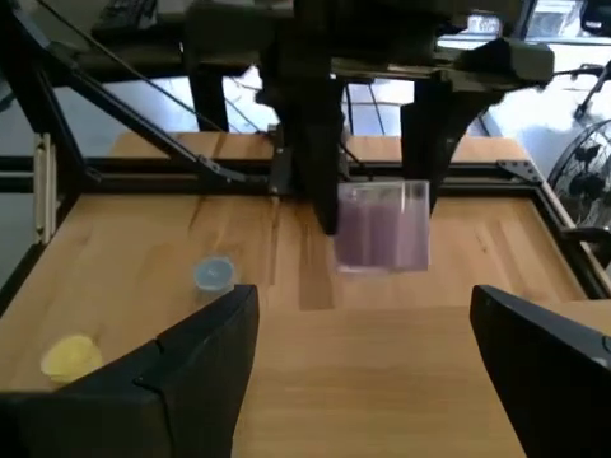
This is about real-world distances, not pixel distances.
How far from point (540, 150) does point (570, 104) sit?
708 millimetres

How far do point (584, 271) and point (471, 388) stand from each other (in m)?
0.36

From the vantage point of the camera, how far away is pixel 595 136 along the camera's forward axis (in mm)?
1476

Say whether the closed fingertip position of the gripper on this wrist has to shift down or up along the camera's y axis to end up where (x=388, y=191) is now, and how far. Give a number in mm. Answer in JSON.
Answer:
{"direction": "up", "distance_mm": 36}

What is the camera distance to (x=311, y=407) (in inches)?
10.74

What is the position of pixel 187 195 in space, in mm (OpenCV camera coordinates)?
(-184, -53, 665)

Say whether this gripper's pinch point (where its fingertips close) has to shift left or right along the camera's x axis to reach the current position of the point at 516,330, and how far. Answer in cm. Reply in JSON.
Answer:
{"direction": "right", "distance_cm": 2.5}

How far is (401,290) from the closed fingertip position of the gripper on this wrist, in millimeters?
433

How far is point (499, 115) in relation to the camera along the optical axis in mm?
2554

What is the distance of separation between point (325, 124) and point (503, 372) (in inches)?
5.16

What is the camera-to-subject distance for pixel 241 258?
0.57 meters

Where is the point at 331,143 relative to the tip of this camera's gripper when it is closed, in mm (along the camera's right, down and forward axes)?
(-6, -58, 82)

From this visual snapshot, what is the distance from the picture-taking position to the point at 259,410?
0.894 ft

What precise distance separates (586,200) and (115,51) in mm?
1609

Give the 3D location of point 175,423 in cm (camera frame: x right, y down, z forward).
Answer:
(-1.9, 2.9, 6.3)

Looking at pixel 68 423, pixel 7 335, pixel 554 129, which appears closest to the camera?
pixel 68 423

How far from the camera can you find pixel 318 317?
1.065 ft

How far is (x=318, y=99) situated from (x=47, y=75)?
0.51 meters

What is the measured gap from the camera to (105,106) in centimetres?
56.6

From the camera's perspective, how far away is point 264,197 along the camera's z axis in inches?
25.90

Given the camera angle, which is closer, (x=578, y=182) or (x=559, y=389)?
(x=559, y=389)

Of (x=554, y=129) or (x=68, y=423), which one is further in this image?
(x=554, y=129)

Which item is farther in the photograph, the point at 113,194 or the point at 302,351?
the point at 113,194

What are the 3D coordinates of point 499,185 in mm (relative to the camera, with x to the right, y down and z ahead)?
(317, -72, 652)

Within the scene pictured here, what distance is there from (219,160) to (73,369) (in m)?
0.40

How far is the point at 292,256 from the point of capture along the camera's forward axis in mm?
568

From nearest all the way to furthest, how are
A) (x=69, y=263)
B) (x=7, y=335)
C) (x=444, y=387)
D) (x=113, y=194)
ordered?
(x=444, y=387) → (x=7, y=335) → (x=69, y=263) → (x=113, y=194)
